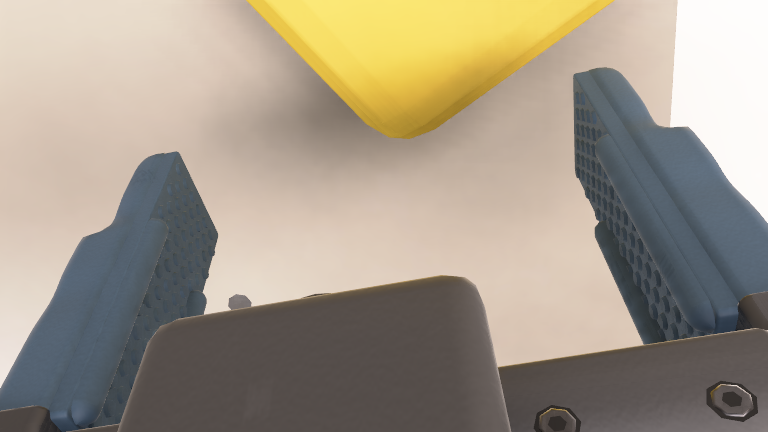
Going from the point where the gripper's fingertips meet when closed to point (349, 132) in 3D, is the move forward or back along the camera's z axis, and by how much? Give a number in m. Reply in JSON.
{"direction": "forward", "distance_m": 0.065}

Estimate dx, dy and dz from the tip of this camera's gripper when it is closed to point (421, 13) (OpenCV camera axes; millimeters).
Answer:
(10, -38, 5)

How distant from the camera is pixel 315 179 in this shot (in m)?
0.23

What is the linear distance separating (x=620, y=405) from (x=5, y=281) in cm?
27.2

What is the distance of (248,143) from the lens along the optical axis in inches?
8.89

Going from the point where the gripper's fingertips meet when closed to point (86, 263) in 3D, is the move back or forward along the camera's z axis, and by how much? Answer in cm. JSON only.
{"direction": "back", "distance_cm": 3.5}

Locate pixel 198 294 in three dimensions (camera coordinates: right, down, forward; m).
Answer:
(-0.043, 0.018, 0.146)

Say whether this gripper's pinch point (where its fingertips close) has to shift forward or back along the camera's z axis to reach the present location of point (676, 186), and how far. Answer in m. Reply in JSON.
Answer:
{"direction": "back", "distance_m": 0.052}

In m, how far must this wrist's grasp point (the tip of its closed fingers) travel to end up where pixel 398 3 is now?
0.04

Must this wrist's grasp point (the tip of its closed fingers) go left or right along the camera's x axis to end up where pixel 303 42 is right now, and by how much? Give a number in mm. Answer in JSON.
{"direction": "left", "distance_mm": 21}

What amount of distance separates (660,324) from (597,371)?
0.151ft

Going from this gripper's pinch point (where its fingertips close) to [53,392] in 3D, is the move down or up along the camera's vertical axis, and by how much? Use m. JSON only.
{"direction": "down", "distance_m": 0.042}

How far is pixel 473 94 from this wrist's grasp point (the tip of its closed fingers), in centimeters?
4.1

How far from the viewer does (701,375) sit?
2.66 inches

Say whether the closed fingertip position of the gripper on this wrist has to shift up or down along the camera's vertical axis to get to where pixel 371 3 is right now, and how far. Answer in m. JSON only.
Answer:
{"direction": "up", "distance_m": 0.040}

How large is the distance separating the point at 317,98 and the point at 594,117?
0.359ft

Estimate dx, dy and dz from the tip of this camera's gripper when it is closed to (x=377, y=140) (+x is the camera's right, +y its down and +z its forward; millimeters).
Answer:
(-2, -13, 67)

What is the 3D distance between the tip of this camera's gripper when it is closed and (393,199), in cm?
8.3

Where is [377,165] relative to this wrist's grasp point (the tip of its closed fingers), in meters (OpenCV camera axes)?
(-0.002, -0.005, 0.074)

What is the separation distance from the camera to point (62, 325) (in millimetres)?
110
